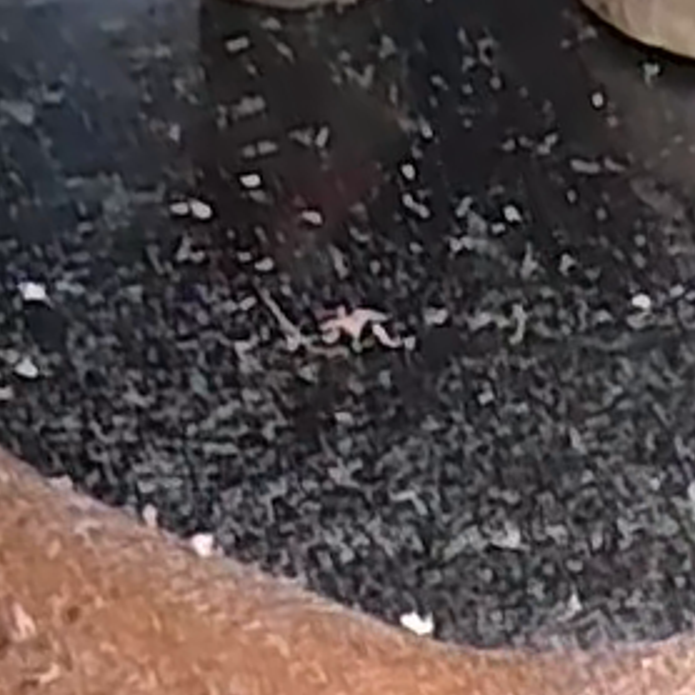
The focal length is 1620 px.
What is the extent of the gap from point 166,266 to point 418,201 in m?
0.06

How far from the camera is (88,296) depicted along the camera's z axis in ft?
1.22

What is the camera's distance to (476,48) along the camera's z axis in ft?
1.47

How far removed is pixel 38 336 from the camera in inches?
14.20

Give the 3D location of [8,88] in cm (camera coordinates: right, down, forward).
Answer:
(-8.7, -6.7, 42.9)

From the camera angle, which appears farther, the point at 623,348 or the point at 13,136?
the point at 13,136

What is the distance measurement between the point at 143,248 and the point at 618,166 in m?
0.12

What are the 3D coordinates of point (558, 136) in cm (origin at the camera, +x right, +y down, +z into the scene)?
(5.5, -5.5, 41.6)

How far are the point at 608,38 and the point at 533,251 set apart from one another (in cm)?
9.8

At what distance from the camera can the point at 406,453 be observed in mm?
334

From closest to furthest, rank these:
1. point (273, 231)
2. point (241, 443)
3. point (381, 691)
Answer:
point (381, 691), point (241, 443), point (273, 231)

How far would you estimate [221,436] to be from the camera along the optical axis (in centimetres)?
33.9

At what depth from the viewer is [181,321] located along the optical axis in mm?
363

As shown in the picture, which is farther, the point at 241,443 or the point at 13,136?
the point at 13,136

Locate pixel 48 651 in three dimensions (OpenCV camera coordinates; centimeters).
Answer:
(-3.8, 3.9, 21.5)

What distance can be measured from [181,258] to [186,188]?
2.7cm

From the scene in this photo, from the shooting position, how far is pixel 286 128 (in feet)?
1.37

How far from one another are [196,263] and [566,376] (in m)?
0.09

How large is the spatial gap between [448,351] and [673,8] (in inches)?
5.17

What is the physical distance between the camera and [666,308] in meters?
0.37

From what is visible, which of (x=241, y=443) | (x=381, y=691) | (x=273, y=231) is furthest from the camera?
(x=273, y=231)

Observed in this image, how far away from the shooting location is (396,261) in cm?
37.9
